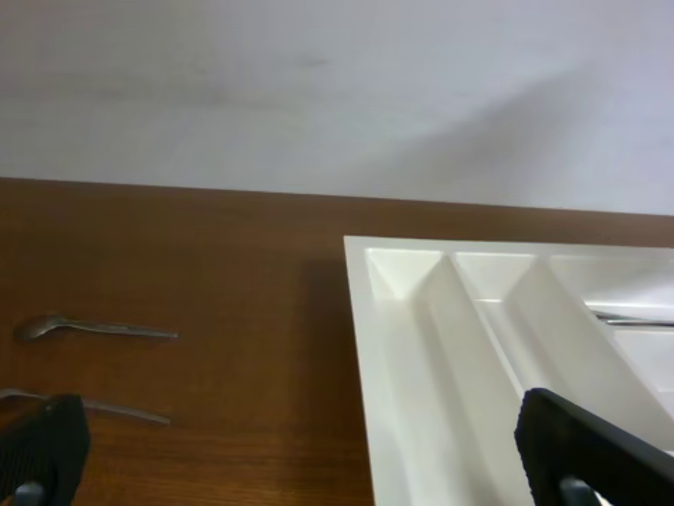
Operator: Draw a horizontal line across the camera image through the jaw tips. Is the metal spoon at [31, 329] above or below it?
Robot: Above.
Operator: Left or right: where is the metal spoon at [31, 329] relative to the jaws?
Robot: Left.
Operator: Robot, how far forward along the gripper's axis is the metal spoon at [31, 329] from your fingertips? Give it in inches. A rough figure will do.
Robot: 9 in.
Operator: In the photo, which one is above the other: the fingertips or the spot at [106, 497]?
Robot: The fingertips.
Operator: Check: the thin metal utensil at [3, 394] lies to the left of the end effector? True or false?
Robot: True.
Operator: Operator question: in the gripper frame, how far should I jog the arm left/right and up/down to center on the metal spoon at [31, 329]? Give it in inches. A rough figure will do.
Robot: 9 in left, 6 in down.
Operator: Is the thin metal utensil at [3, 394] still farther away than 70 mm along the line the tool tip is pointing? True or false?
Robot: True.
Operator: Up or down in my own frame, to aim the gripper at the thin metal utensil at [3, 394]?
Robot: Down.
